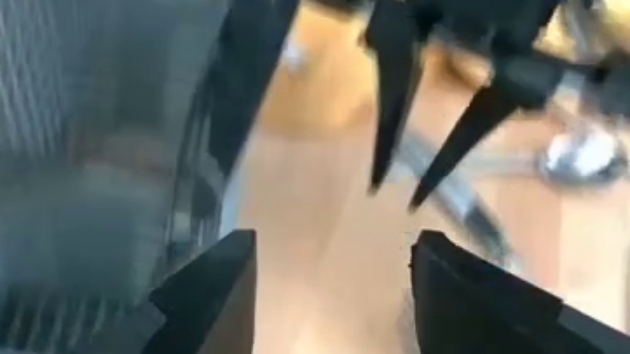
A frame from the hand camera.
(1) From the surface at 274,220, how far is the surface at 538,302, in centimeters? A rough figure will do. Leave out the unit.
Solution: 26
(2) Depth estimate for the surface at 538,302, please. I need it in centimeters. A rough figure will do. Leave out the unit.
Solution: 8
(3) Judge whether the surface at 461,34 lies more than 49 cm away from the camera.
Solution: no
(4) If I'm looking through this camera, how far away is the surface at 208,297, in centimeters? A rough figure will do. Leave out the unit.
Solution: 8
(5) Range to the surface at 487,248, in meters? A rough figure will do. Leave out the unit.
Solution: 0.36
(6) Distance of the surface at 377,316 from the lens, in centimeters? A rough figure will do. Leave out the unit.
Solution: 31
